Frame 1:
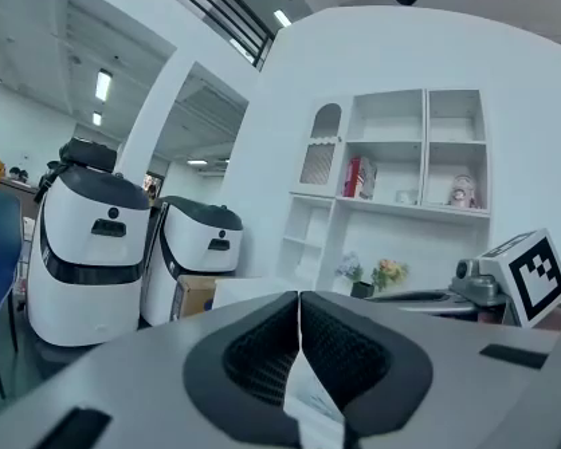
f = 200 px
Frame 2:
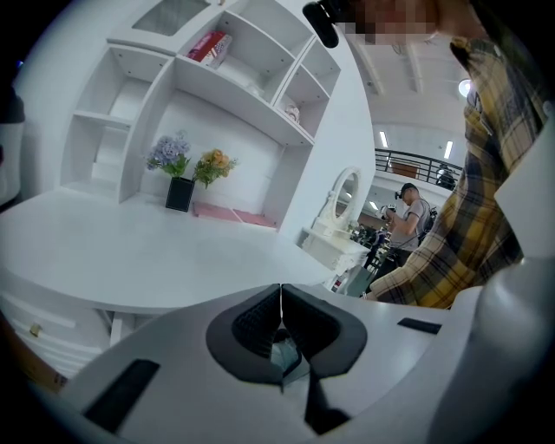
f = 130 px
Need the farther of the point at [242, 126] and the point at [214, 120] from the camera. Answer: the point at [242, 126]
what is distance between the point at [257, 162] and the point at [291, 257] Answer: about 0.56 m
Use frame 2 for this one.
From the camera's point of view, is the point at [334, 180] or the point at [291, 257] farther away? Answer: the point at [334, 180]
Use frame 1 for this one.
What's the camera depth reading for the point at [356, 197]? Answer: about 0.97 m
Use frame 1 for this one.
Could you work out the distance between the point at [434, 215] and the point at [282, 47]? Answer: about 2.48 m
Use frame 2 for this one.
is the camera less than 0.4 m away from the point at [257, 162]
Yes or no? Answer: no
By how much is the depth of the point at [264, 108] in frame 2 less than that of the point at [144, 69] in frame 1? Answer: 1.45 m
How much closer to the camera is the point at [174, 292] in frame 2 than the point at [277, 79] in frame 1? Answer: 1.66 m
